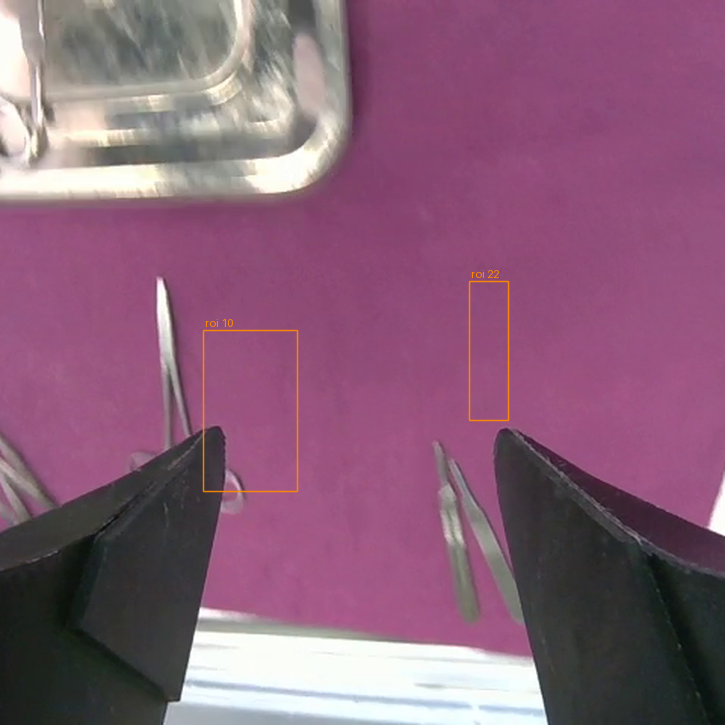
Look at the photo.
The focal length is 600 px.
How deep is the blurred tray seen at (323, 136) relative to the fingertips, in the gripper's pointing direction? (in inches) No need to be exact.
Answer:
5
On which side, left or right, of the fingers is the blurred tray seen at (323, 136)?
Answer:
left
